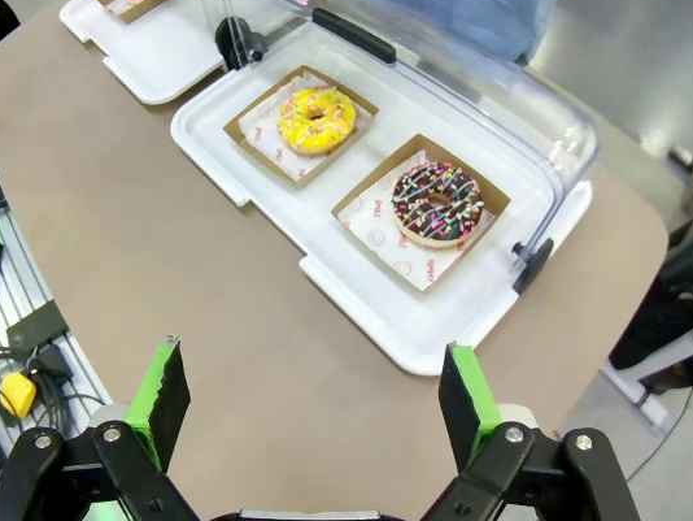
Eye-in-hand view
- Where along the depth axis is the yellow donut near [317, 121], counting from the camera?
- 54.0 centimetres
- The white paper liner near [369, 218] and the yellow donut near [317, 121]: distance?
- 13.2 centimetres
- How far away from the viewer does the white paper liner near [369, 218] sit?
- 49.8 centimetres
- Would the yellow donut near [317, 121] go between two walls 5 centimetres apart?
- no
